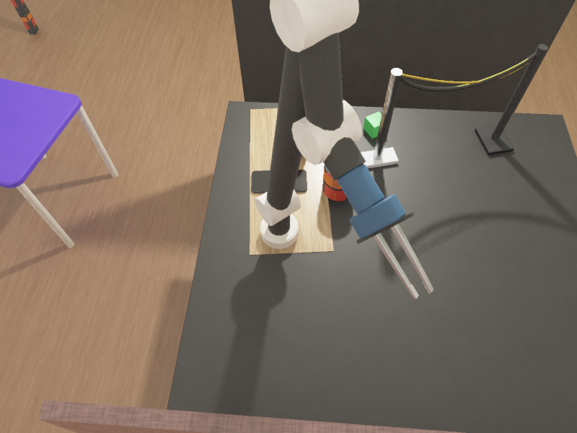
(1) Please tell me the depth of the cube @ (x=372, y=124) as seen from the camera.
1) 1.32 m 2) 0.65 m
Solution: 1
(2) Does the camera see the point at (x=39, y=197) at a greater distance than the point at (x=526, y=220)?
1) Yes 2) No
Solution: 1
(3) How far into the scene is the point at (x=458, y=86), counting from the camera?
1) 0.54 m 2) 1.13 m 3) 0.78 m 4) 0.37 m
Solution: 2
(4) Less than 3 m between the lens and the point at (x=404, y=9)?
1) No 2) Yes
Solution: 2
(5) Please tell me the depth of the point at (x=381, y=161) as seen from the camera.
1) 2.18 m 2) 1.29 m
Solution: 2
